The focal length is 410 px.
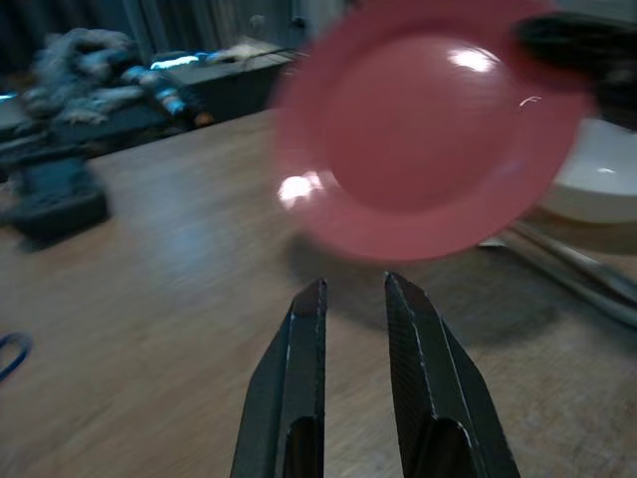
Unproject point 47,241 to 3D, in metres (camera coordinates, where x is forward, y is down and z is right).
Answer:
(0.415, 0.004, -0.281)

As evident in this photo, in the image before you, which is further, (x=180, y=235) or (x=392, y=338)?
(x=180, y=235)

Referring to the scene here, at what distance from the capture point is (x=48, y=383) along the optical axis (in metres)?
0.28

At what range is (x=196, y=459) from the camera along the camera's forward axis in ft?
0.74

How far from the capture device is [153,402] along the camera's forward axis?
25.7 centimetres

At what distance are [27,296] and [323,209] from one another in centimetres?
27.3

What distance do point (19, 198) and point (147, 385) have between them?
278 mm

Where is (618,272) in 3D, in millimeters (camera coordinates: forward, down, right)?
(309, 26, 224)

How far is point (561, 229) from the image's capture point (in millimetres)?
361

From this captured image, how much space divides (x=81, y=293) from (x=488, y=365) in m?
0.32

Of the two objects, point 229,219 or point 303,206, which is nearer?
point 303,206

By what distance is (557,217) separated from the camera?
373 mm

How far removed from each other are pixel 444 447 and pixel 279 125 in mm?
275

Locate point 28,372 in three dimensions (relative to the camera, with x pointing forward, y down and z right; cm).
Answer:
(28.4, 9.5, -20.6)

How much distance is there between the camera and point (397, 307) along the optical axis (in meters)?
0.09

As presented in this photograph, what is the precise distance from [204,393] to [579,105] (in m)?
0.28

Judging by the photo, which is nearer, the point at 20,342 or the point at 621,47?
the point at 621,47

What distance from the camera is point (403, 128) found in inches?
10.84

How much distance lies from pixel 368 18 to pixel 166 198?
0.29 m

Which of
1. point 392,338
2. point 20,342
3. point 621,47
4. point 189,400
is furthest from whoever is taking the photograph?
point 20,342

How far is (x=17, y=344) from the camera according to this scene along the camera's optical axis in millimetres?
306

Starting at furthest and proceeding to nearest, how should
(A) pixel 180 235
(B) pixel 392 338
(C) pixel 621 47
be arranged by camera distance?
(A) pixel 180 235
(C) pixel 621 47
(B) pixel 392 338

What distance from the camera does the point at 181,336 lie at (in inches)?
11.76
